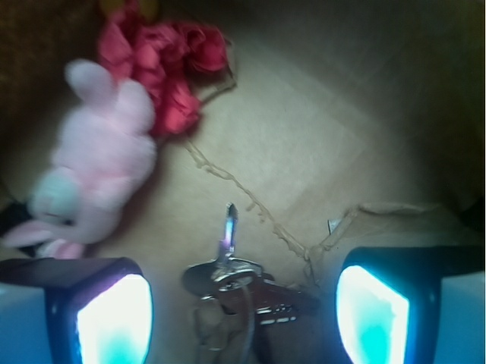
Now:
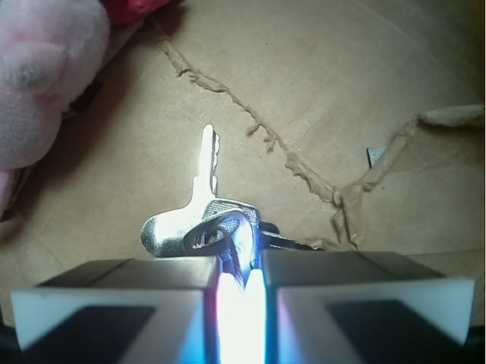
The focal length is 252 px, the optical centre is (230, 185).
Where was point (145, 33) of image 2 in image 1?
[172, 133]
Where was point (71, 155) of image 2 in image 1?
[121, 222]
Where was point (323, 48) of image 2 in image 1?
[299, 149]
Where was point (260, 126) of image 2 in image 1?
[256, 204]
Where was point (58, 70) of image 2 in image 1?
[130, 192]
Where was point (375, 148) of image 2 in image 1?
[333, 220]
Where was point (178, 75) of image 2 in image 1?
[198, 167]
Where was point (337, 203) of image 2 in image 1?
[306, 259]
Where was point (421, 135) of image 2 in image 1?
[362, 215]
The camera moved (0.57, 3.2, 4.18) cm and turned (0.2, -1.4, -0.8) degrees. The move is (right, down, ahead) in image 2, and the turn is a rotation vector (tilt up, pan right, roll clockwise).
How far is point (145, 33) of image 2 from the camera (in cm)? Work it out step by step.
Same point in image 1: (172, 133)
Lens distortion: too large to triangulate
Estimated depth ≈ 9.6 cm
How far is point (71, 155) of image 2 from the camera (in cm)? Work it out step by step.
Same point in image 1: (121, 222)
Lens distortion: too large to triangulate
Estimated depth ≈ 9.6 cm
